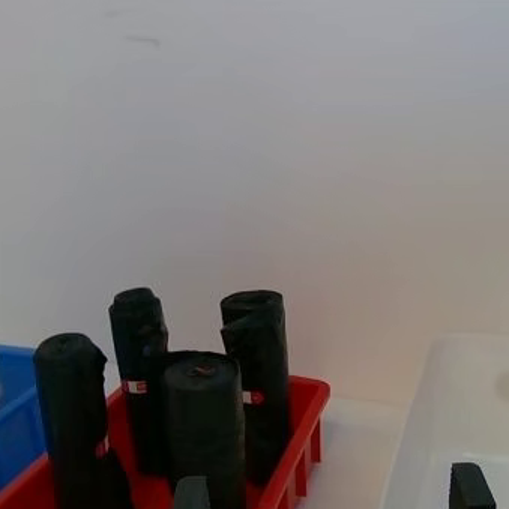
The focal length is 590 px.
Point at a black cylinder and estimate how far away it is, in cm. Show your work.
Pixel: (93, 494)
Edges: (48, 450), (107, 439)
Size in pixels = √((107 − 48)² + (450 − 439)²) = 60 px
Physical size ≈ 3.7 cm
Distance = focal length × physical size ÷ size in pixels = 590 × 3.7 ÷ 60 = 36.4 cm
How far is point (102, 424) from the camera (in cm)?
38.9
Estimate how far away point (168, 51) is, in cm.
54.4
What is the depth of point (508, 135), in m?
0.486
